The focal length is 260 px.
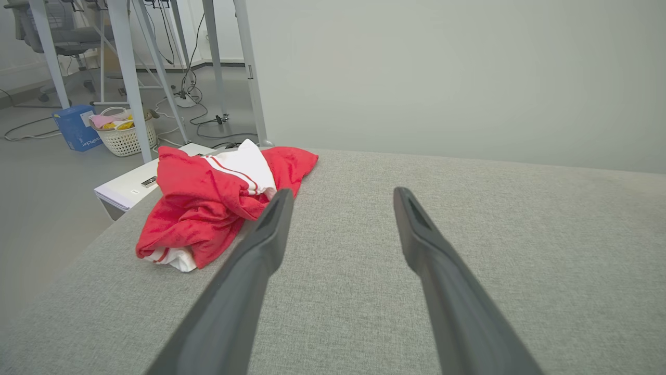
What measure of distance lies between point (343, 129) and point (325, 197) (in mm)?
384

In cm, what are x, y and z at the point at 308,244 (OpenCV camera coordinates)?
(-2.5, 6.8, 26.9)

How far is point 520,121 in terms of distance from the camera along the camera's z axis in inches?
22.60

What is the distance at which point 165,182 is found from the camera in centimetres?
25.3

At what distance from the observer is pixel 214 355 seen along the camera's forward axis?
5.3 centimetres

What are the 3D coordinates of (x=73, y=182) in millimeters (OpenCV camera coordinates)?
(-1054, 11, 991)

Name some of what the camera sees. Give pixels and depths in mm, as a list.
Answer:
- laundry basket (122, 132): 1088 mm
- garment (208, 203): 245 mm
- blue box (75, 127): 1139 mm

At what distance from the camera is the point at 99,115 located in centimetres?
115.6

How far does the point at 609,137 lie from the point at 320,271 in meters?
0.74

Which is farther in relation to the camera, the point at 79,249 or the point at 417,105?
the point at 79,249

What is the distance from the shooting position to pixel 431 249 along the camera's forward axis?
0.240 feet

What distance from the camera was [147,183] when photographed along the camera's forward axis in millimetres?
690

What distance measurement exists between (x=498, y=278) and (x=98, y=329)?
0.35m

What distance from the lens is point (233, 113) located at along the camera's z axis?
162.7 centimetres

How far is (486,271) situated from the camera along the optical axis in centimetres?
23.8

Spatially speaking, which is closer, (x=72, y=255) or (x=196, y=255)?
(x=196, y=255)

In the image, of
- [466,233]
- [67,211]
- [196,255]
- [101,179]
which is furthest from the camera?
[101,179]

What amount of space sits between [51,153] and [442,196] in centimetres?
177.6
